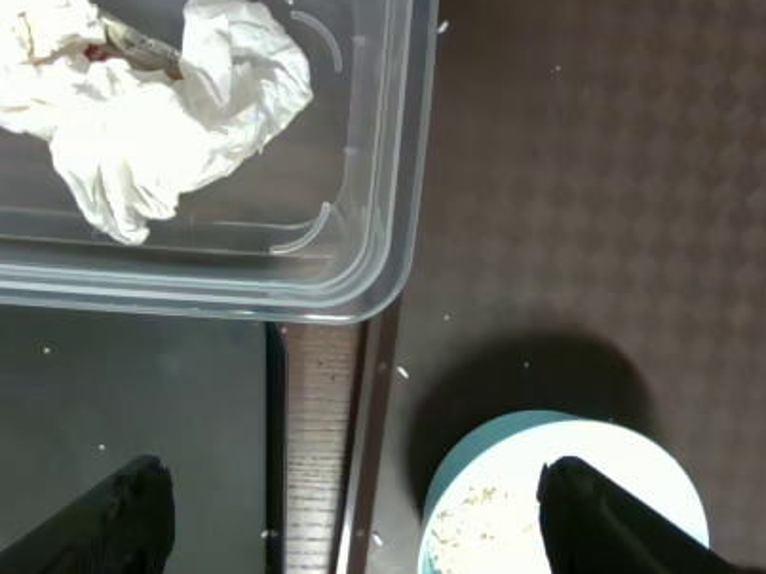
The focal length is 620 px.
Is the white tissue within 1 inch of the gripper's line of approach? Write 1 for yes and 0 for no.

0

What is the fingertip distance to the small light blue bowl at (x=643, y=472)? Answer in a sentence.

It measures 8.0 inches.

How far back from the lens is the white tissue? Tell me briefly.

Approximately 7.7 inches.

